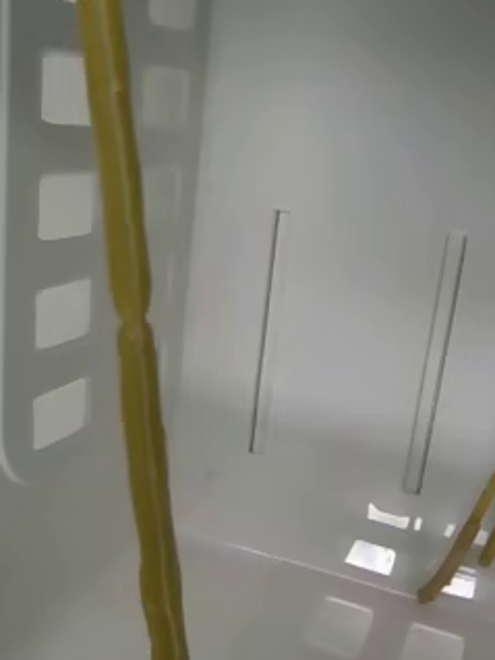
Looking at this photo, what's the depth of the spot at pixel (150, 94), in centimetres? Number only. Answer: 20.5
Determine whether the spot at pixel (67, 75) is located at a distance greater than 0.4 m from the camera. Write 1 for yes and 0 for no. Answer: 0
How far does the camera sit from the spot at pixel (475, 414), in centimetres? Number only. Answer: 22.3
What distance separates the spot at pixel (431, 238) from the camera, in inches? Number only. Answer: 8.6
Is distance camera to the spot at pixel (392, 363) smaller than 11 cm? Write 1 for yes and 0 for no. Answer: 0
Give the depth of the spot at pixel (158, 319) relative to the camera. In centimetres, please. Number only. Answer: 23.2
